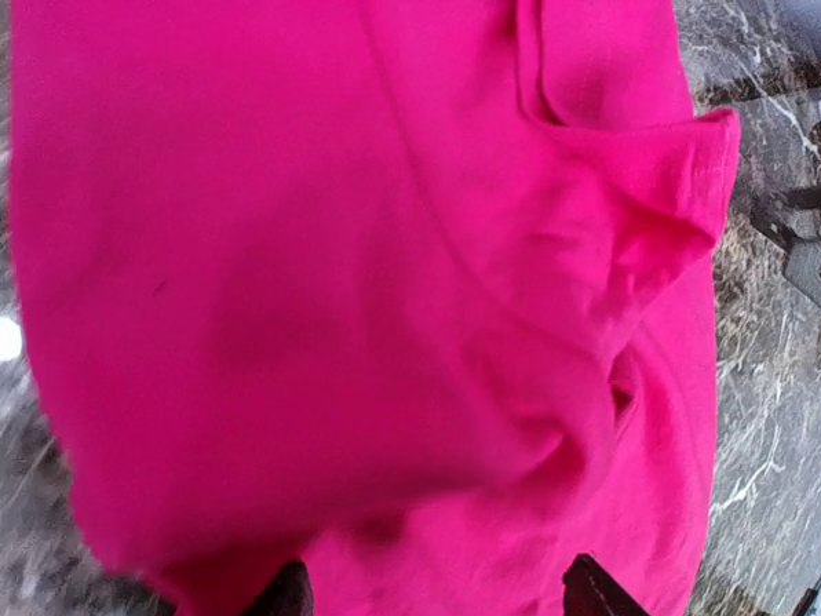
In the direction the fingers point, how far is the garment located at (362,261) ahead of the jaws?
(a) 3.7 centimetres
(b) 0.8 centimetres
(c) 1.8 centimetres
a
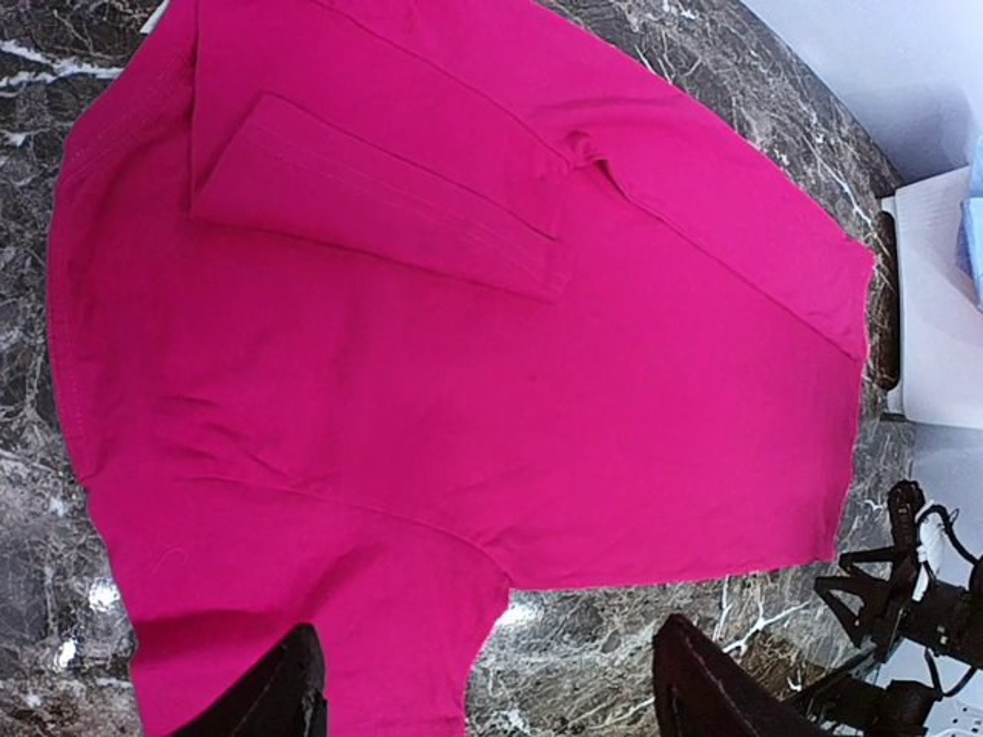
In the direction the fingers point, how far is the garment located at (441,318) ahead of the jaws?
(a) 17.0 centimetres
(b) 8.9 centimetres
a
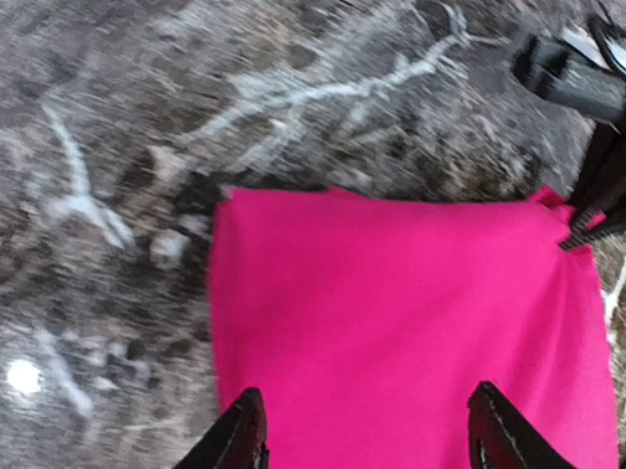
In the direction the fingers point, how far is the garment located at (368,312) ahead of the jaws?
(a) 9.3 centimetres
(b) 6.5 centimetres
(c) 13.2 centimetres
b
